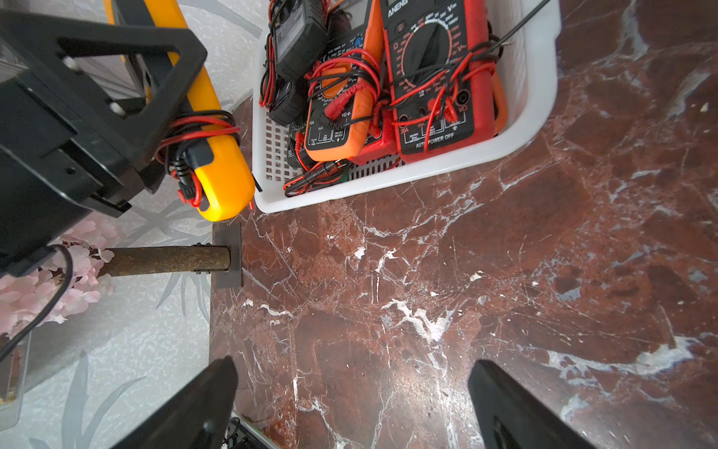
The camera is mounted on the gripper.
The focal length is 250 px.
The distance between the camera and the dark multimeter near (432, 30) comes out to 21.1 cm.
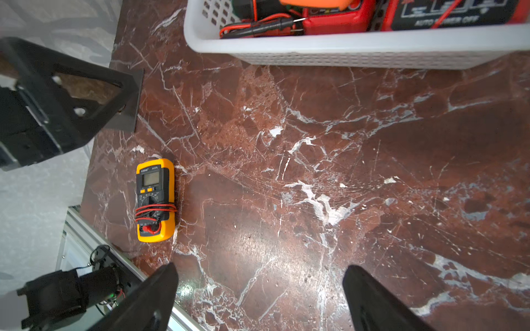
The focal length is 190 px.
The distance between the camera and the basket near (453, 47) comes out to 12.1 cm.
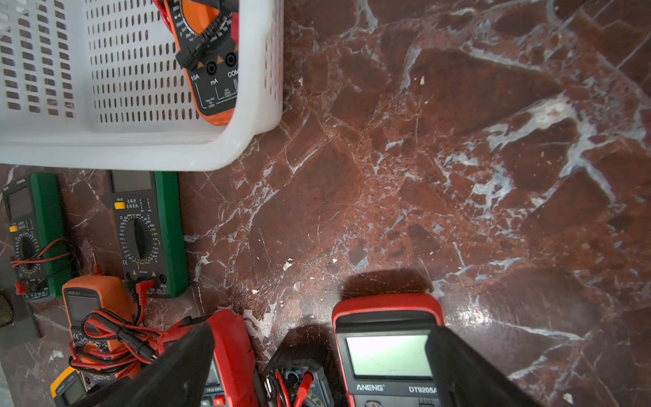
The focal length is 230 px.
The distance between the camera and the basket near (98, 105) comes out to 28.6 cm.
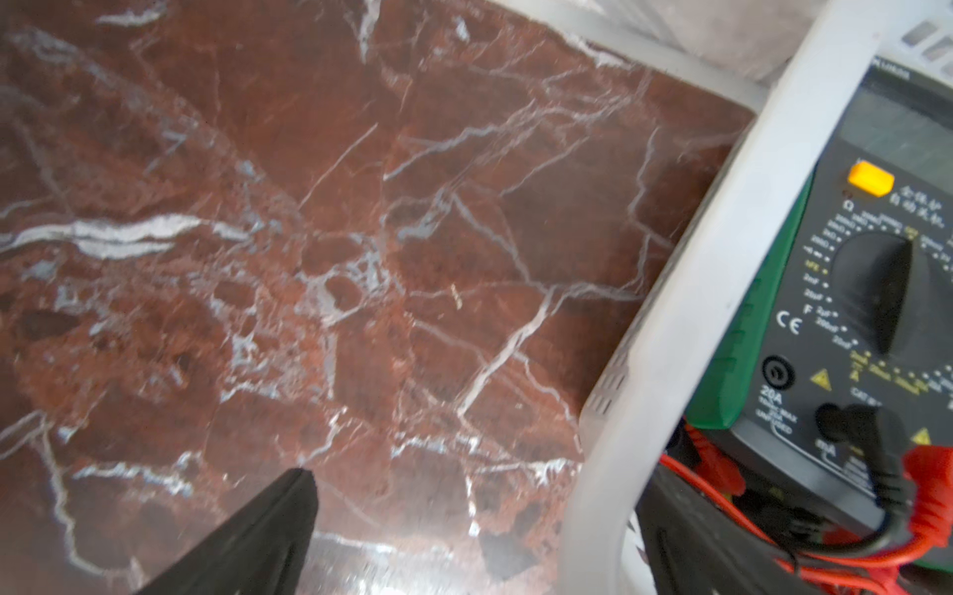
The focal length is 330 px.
The distance between the camera and the green-edged black multimeter comes out to 11.7 cm.
